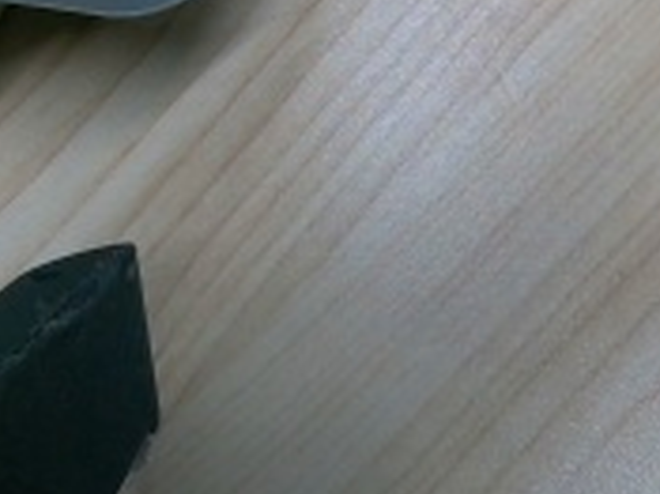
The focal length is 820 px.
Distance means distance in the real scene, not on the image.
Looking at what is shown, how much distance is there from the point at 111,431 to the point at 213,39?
0.225ft

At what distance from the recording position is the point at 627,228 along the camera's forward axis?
0.11 metres

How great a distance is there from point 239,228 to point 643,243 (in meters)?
0.06

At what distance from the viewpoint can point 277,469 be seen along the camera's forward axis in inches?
3.88

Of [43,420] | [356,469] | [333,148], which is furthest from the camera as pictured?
[333,148]

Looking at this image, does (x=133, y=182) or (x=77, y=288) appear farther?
(x=133, y=182)

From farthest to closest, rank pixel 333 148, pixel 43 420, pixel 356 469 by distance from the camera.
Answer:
pixel 333 148 → pixel 356 469 → pixel 43 420

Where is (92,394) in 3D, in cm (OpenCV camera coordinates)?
(-2.3, 1.4, 8.2)

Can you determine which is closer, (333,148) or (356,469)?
(356,469)

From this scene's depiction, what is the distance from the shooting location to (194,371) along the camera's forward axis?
0.11m

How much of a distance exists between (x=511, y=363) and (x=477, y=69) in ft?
0.16

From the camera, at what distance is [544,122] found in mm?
119

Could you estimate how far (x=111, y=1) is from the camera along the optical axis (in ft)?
0.34

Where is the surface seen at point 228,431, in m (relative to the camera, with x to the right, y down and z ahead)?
(-0.012, 0.023, 0.101)

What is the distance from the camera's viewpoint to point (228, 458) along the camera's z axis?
0.10 meters

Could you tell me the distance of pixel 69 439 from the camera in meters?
0.08

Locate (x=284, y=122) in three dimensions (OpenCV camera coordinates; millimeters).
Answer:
(-6, -18, 123)

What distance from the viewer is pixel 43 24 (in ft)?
0.45

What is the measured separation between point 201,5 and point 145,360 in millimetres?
65

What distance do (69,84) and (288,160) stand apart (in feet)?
0.12

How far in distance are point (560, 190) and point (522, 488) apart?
42mm

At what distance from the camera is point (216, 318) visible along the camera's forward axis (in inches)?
4.29

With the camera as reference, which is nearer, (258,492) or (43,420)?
(43,420)
